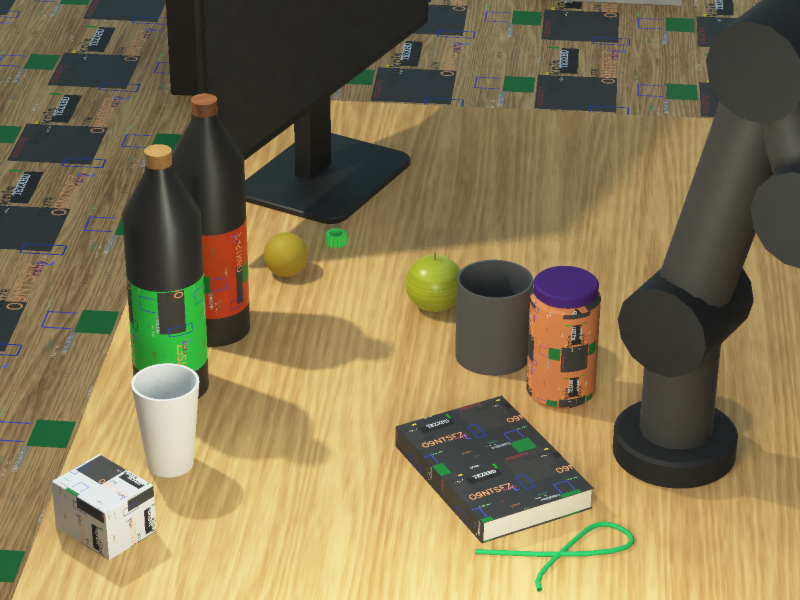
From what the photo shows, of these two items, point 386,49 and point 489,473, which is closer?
point 489,473

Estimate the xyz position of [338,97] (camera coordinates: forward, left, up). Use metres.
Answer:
(4.882, 0.136, 0.448)

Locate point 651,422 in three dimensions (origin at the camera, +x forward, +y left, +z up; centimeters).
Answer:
(243.1, -27.7, -13.5)

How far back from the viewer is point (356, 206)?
295.4cm

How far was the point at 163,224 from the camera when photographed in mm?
2439

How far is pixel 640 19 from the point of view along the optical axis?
5.248m

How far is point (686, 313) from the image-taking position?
2.313m

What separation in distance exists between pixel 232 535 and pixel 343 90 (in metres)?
2.659

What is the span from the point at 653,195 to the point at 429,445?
0.704 meters

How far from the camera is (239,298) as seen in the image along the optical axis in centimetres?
265.3

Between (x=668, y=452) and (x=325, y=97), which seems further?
(x=325, y=97)

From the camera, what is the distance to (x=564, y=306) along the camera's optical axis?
2485 millimetres

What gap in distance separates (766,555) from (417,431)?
41.3cm

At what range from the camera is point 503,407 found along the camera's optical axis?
2.513 meters

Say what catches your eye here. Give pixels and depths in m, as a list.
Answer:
- jar (563, 337): 2.503 m
- cup (167, 417): 2.389 m

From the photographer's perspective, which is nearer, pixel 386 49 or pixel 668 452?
pixel 668 452

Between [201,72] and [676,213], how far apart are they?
2.276 ft

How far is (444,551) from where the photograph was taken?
2330mm
